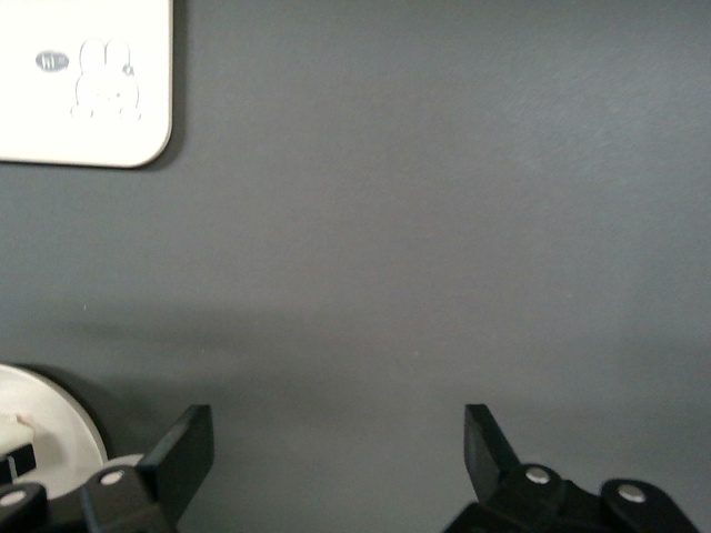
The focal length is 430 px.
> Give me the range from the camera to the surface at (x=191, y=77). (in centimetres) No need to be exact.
33cm
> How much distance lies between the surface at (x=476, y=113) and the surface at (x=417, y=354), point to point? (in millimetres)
190mm
